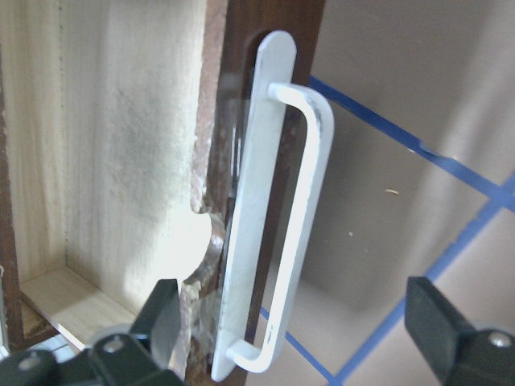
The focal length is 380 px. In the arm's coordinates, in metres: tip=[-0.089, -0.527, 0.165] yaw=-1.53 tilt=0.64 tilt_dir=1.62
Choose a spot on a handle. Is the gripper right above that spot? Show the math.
Handle: at (272, 90)
Going straight down, the gripper lands at: (412, 204)
Offset right in the image: about -0.017 m
Offset up in the image: about 0.080 m
Image right, in the arm's axes = (cos(yaw), sin(yaw)) = (cos(-1.53), sin(-1.53)) = (0.041, -0.999)
Image up, in the arm's axes = (-sin(yaw), cos(yaw)) = (0.999, 0.041)
Move = offset right * image right + offset up * image up = -0.017 * (0.041, -0.999) + 0.080 * (0.999, 0.041) = (0.079, 0.020) m
New position = tip + move = (-0.089, -0.527) + (0.079, 0.020) = (-0.010, -0.507) m
Distance to move = sqrt(0.079^2 + 0.020^2) = 0.081 m
Lined up (within 0.02 m)? 0.081 >= 0.02, so no
